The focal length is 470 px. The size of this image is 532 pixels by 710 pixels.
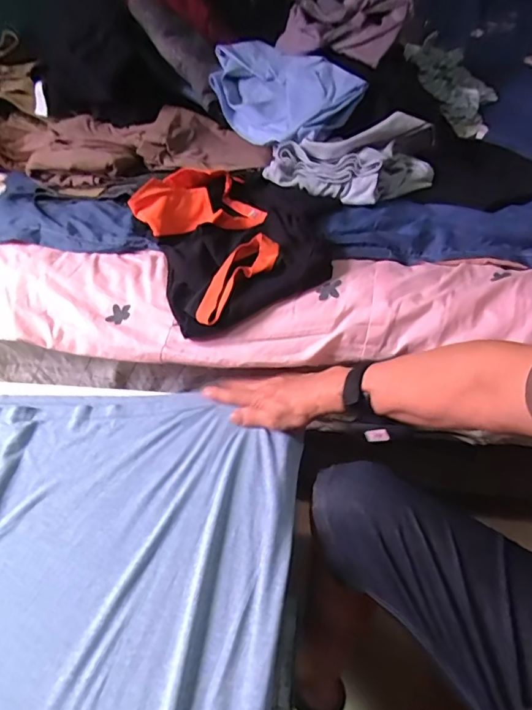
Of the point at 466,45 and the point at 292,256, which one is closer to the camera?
the point at 292,256

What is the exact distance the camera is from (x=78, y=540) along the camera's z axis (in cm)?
51.2

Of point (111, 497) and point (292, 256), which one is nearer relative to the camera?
point (111, 497)

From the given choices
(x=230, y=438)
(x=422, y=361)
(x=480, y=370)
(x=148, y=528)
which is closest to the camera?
(x=480, y=370)

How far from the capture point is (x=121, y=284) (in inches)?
25.86

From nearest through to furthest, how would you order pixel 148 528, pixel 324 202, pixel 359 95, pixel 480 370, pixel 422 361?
pixel 480 370 → pixel 422 361 → pixel 148 528 → pixel 324 202 → pixel 359 95

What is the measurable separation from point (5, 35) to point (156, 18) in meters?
0.30

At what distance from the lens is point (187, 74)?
0.86 m

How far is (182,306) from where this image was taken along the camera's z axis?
0.62 m

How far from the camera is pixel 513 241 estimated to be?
631 millimetres

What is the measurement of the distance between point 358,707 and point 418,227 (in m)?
0.76

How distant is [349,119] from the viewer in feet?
2.61

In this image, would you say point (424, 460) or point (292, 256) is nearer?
point (292, 256)

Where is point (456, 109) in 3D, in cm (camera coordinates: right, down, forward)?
(37.4, -48.1, 92.6)

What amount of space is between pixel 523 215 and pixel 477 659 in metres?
0.54

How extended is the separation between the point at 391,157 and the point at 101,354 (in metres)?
0.54

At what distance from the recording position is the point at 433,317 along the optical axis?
56.7cm

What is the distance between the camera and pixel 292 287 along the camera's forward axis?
61.2 cm

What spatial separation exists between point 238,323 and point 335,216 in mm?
240

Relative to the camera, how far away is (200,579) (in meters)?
0.47

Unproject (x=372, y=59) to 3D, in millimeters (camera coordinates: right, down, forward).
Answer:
(190, -526, 844)

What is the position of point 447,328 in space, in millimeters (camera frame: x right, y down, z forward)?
(217, -31, 566)

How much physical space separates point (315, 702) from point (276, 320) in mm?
587
